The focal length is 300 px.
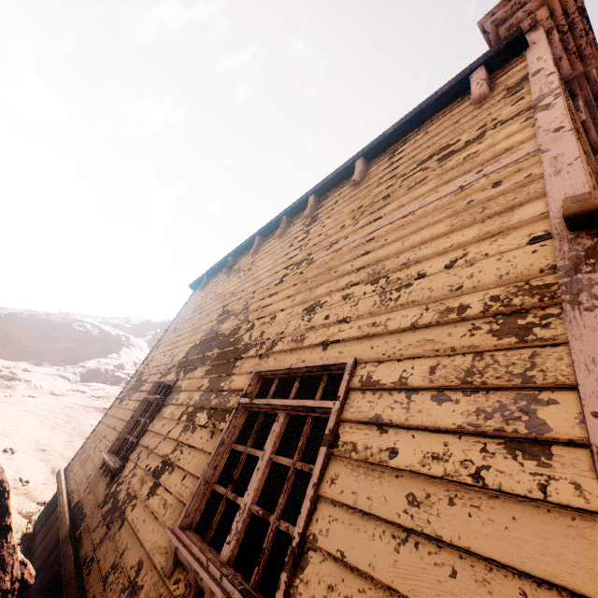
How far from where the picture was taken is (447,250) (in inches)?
85.7

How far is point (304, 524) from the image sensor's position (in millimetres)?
1586

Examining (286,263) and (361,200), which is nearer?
(361,200)

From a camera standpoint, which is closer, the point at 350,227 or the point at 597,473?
the point at 597,473

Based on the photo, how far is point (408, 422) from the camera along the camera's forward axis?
1548 mm

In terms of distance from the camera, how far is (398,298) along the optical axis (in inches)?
87.7

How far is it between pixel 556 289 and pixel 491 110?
2524mm

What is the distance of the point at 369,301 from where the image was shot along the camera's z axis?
247 cm

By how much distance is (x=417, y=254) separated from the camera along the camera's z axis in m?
2.41

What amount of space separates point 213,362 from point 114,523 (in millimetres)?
2074

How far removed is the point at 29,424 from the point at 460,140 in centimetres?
1725

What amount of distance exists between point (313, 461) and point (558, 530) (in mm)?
1380

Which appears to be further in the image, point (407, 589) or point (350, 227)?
point (350, 227)

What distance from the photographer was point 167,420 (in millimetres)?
4289

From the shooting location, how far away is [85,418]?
15773 millimetres

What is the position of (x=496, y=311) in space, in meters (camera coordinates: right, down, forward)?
(1.05, 0.07, 1.58)

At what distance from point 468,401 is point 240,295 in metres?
4.60

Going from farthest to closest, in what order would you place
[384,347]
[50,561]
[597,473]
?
[50,561], [384,347], [597,473]

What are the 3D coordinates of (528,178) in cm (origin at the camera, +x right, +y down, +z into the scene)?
(155, -81, 202)

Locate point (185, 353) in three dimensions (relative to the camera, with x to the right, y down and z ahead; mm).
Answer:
(-2231, 1074, 5875)

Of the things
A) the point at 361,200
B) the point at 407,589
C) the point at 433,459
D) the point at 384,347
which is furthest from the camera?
the point at 361,200

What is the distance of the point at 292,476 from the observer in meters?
1.99

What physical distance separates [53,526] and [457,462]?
7513 millimetres
